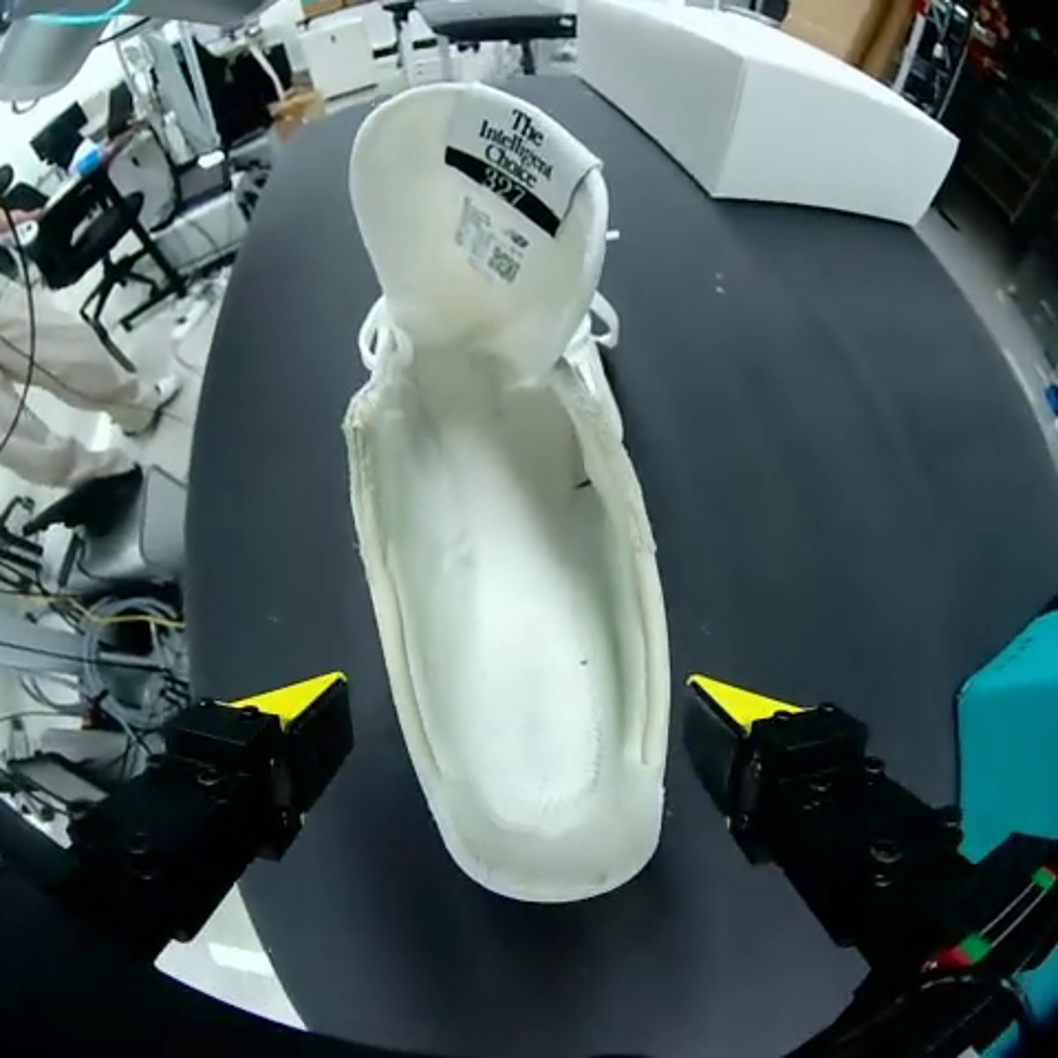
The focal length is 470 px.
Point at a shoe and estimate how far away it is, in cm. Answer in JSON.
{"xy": [494, 483], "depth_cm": 20.2}
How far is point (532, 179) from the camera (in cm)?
8.3
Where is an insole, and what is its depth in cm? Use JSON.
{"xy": [499, 541], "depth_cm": 19.7}
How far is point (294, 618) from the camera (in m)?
0.20
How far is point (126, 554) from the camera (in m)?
0.68
